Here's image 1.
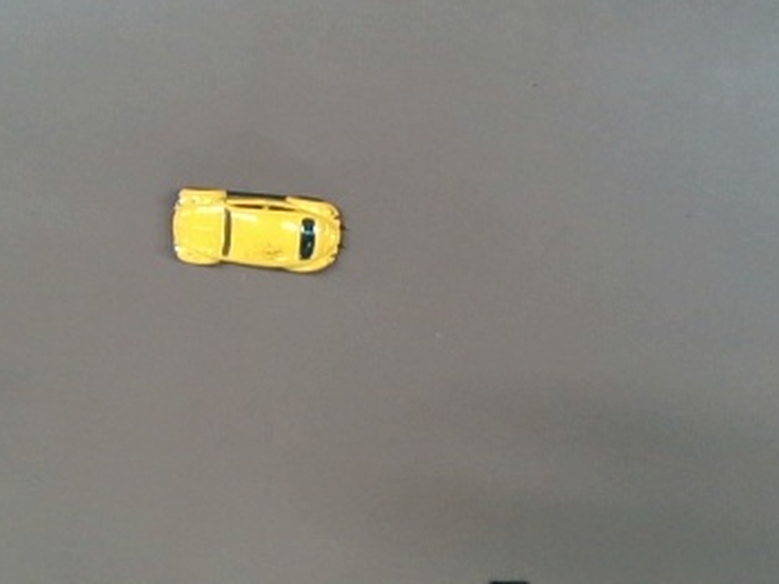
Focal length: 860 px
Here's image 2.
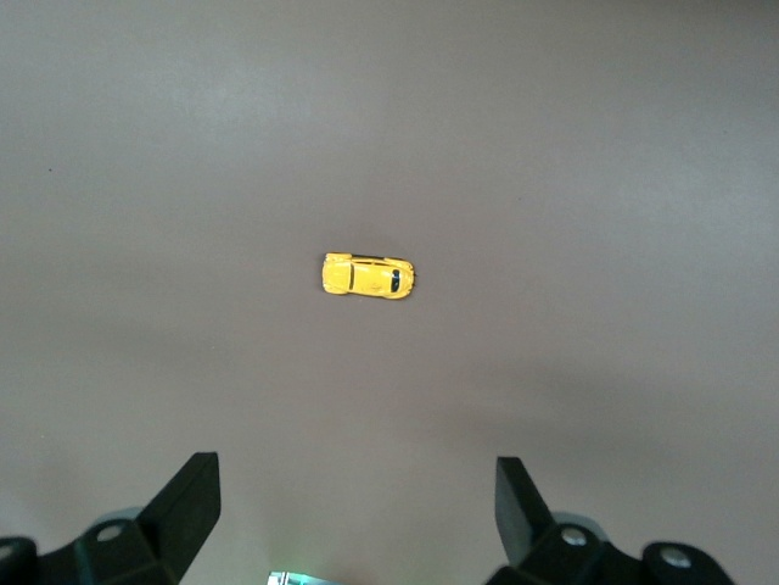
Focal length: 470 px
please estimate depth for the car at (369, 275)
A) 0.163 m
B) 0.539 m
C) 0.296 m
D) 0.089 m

B)

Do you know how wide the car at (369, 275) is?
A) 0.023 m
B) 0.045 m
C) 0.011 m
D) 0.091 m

B)

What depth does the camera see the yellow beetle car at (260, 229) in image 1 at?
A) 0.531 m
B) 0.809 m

A)

